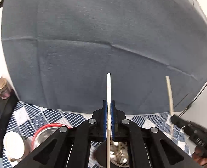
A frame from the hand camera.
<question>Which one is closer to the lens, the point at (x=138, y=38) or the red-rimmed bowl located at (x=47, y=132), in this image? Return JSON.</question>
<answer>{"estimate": "point at (x=138, y=38)"}</answer>
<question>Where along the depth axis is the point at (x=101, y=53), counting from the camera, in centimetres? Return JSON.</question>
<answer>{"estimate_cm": 22}</answer>
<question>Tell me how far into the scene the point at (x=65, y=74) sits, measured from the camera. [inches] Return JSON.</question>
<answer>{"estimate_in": 10}</answer>
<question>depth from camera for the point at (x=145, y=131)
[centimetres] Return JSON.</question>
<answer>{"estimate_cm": 7}</answer>
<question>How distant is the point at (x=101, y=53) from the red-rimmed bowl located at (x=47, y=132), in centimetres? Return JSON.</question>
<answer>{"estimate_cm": 31}</answer>
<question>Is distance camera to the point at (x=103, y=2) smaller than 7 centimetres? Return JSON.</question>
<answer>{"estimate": false}</answer>
